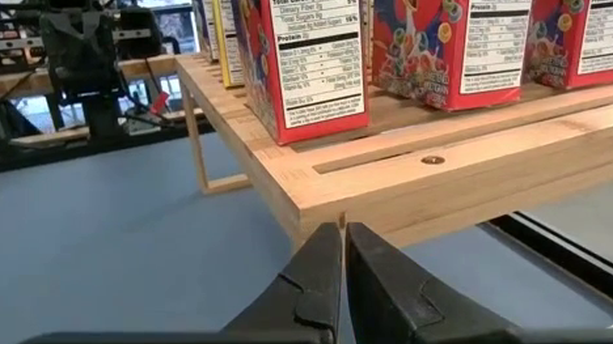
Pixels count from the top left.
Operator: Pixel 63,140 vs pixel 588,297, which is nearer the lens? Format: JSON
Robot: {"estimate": "pixel 588,297"}
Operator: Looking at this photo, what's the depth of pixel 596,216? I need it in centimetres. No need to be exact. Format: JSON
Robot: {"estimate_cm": 45}
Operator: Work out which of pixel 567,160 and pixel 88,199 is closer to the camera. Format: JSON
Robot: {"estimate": "pixel 567,160"}
